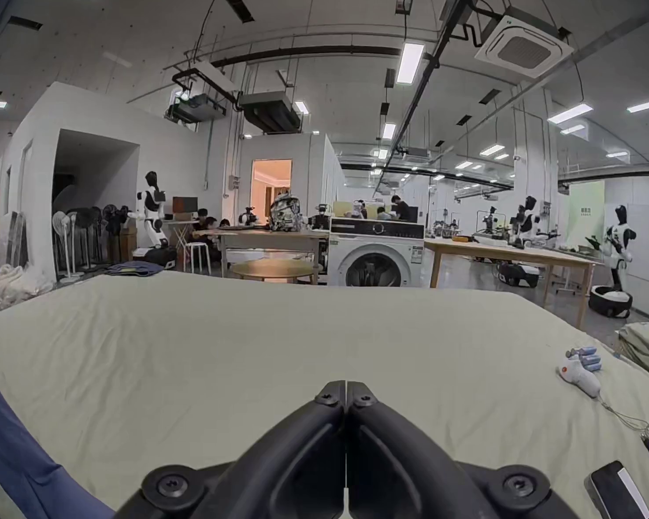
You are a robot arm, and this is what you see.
### depth from camera for the surface at (490, 237)
Reply in plain English.
The z-distance from the camera to the surface at (490, 237) is 1.71 metres.

### Find the depth of the surface at (321, 181). Reply in plain English.
The depth of the surface at (321, 181) is 6.28 metres.

### What's the camera depth reading for the surface at (217, 104)? Reply in plain English.
From the lens, the surface at (217, 104) is about 4.93 metres away.

### Judge whether the surface at (156, 117) lies more than 3 metres away from the camera.
Yep

### Camera distance of the surface at (291, 333)? Reply in plain English.
The distance between the lens and the surface at (291, 333) is 0.59 metres.

### Depth check: which is nearer the camera, the surface at (406, 350) or the surface at (454, 402)? Reply in plain English.
Of the surface at (406, 350) and the surface at (454, 402), the camera is closer to the surface at (454, 402).

### The surface at (291, 333) from the surface at (321, 181), distance? Reply in plain English.
A string stretched from the surface at (291, 333) to the surface at (321, 181) would measure 6.10 metres.

